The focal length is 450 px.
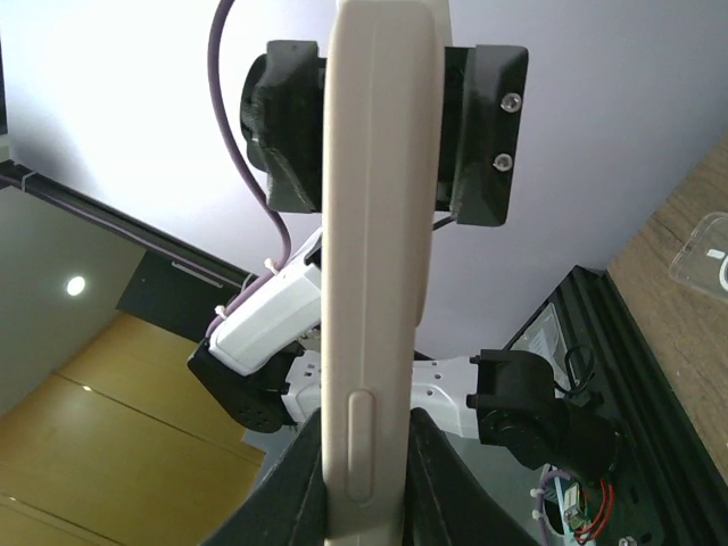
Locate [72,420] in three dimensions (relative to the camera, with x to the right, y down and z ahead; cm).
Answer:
(-211.9, 107.9, 321.2)

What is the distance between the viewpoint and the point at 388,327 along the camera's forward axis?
0.063m

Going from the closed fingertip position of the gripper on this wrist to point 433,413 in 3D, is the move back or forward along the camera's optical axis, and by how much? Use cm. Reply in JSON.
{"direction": "forward", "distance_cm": 31.6}

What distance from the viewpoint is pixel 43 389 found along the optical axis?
3.291 metres

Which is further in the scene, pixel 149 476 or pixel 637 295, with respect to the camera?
pixel 149 476

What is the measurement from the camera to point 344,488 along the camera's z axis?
2.72 inches

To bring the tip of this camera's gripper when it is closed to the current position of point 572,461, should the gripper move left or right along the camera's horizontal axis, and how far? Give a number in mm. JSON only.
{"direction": "right", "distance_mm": 193}

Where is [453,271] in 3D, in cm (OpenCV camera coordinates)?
(14.8, -0.3, 71.9)

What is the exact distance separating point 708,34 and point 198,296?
2.949 ft

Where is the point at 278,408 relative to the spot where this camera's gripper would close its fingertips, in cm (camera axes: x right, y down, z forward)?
(-8.7, 10.4, 35.6)

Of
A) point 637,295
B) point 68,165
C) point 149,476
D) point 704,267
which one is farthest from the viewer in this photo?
point 149,476

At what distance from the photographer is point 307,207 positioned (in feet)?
0.564

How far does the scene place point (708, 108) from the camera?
526 mm

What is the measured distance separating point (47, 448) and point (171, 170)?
3322 mm

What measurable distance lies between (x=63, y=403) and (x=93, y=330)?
631 millimetres

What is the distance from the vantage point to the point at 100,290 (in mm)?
3558

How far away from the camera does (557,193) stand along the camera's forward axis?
61.7cm

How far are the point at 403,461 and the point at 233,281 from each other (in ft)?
2.474

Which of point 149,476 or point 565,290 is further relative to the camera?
point 149,476

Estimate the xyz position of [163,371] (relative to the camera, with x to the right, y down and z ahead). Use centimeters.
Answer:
(-161.2, 80.0, 358.3)

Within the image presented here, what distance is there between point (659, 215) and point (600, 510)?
33.9cm

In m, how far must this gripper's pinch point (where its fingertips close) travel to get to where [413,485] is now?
0.027

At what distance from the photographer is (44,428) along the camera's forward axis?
3.134m

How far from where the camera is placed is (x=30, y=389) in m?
3.310

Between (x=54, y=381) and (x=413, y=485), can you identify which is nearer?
(x=413, y=485)

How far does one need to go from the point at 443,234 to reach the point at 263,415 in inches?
15.15

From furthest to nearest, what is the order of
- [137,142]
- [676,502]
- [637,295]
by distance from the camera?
[137,142] → [637,295] → [676,502]
